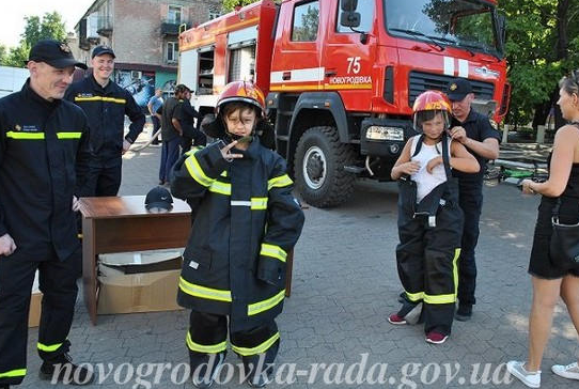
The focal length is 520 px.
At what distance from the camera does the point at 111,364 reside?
3118 millimetres

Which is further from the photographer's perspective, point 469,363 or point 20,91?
point 469,363

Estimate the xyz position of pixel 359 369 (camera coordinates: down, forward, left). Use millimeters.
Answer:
(1075, 3205, -430)

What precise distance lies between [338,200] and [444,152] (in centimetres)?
373

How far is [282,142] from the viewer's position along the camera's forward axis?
822 cm

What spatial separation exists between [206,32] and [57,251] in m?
9.19

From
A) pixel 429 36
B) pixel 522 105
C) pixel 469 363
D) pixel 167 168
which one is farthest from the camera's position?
pixel 522 105

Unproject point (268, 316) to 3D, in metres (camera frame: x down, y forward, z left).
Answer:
(0.65, 2.74, 0.11)

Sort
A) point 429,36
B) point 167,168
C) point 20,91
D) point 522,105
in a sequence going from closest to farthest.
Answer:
point 20,91
point 429,36
point 167,168
point 522,105

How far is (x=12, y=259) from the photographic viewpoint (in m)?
2.46

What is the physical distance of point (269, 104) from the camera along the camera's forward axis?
812cm

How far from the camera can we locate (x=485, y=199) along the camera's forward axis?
29.9 ft

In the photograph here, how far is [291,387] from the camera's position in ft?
9.75

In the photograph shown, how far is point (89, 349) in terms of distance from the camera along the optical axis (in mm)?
3273

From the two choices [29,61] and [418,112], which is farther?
[418,112]

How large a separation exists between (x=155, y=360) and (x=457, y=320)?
2231 mm

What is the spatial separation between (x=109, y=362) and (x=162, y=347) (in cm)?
34

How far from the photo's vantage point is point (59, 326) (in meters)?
2.79

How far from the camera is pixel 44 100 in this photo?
2532 millimetres

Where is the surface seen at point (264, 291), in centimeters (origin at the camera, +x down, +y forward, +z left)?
(50, 270, 13)

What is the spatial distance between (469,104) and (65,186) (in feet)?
8.92

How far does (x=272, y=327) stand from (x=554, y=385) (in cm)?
170

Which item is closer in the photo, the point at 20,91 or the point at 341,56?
the point at 20,91
